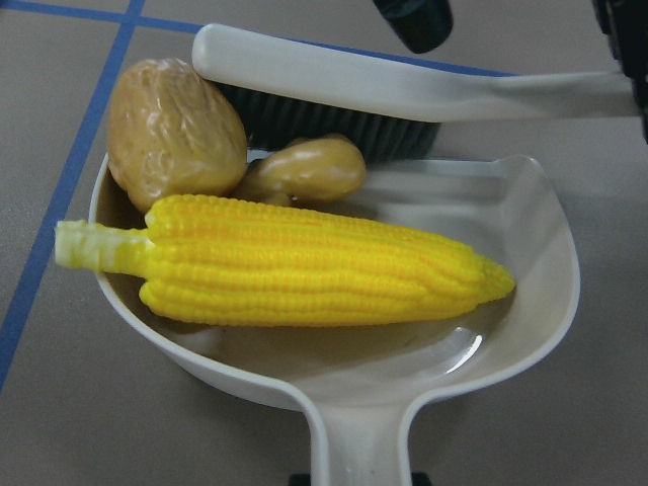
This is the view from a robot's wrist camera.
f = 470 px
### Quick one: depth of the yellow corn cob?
18.9 centimetres.

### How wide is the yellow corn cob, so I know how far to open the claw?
4.9 centimetres.

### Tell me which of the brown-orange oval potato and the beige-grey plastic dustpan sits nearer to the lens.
The brown-orange oval potato.

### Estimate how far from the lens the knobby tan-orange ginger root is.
22.1 centimetres.

